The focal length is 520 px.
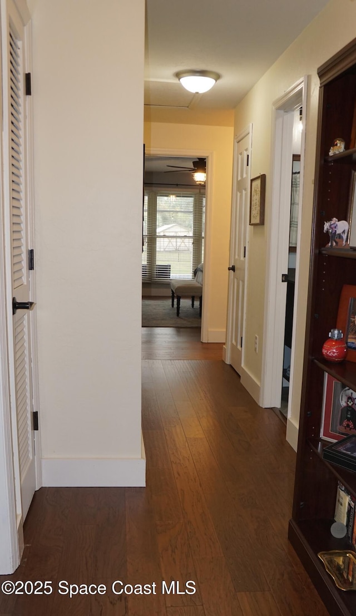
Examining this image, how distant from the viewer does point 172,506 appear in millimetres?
2439

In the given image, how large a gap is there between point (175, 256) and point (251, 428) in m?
7.92

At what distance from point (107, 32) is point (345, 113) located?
116 cm

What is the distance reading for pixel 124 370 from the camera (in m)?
2.58

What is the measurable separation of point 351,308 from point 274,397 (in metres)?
2.11

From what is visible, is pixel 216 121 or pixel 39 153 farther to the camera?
pixel 216 121

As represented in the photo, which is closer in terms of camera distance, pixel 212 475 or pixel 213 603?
pixel 213 603

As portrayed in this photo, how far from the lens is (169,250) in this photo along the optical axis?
1114cm

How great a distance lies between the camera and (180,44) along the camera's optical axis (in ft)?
11.2

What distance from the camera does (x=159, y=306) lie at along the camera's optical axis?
9.19 metres

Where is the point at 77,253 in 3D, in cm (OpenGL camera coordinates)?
(-48, 26, -249)

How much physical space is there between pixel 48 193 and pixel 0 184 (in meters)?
0.61

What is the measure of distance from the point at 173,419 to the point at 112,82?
86.7 inches

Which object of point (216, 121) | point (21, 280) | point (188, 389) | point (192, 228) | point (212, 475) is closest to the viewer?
point (21, 280)

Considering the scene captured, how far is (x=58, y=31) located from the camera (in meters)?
2.32

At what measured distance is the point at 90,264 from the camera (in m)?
2.50

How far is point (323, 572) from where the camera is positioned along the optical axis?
6.06 feet

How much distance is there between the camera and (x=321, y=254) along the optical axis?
76.5 inches

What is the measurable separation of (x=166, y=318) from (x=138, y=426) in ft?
17.5

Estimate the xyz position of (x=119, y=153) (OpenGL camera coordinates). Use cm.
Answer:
(-27, 72, -243)

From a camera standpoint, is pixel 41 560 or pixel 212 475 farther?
pixel 212 475

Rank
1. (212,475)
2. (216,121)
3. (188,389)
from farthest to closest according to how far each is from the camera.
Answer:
(216,121), (188,389), (212,475)

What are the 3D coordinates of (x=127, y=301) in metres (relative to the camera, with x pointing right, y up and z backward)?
(-0.25, 0.03, -2.54)
